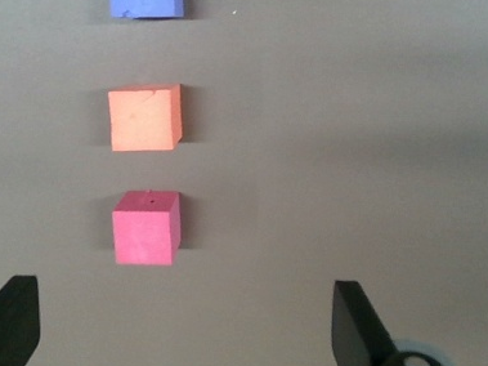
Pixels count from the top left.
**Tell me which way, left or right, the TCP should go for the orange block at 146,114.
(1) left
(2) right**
(1) left

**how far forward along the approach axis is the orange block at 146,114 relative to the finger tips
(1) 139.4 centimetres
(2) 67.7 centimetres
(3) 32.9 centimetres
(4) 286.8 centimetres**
(3) 32.9 centimetres

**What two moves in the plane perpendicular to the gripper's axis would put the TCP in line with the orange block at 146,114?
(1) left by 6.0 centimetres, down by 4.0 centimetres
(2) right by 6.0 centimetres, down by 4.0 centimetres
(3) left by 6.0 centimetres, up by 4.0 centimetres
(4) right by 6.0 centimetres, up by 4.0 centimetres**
(3) left by 6.0 centimetres, up by 4.0 centimetres

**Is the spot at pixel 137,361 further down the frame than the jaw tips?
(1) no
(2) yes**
(2) yes

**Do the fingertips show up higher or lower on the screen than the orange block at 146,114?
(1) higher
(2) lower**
(2) lower

